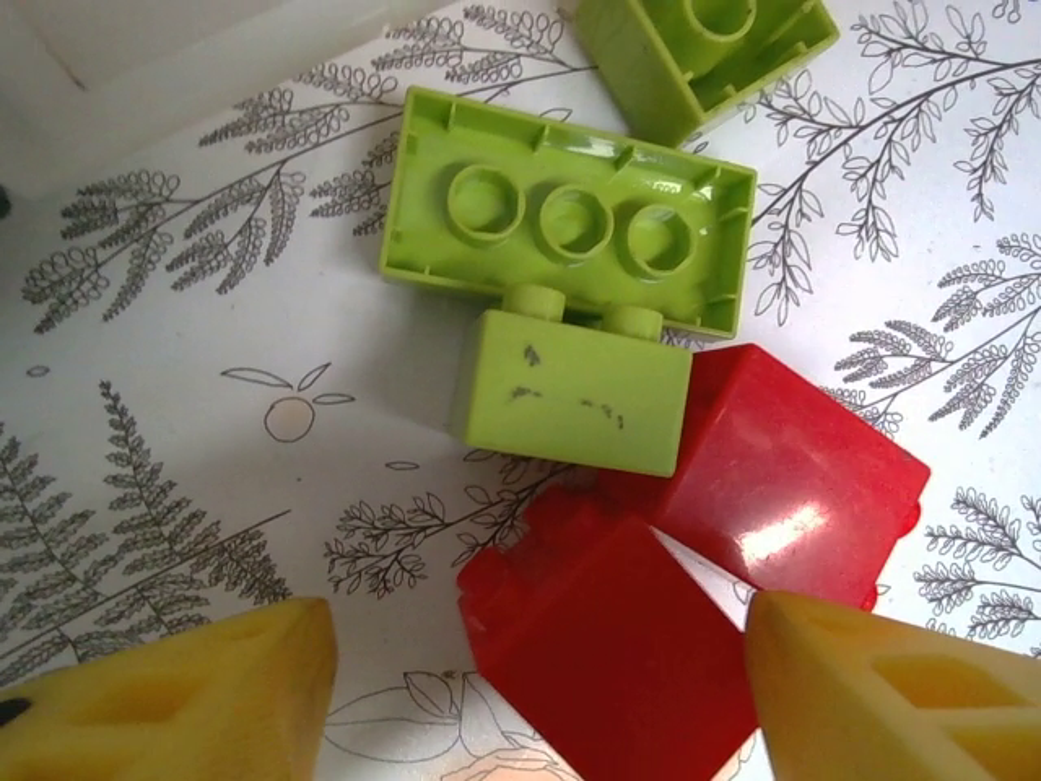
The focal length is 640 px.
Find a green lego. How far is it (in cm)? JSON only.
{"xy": [550, 389], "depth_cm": 8.9}
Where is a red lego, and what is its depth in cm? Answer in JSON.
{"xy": [594, 633], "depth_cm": 9.0}
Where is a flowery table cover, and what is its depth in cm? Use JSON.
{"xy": [225, 443], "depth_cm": 11.0}
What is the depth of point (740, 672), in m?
0.094
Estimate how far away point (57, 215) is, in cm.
10.5
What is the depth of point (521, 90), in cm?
12.1
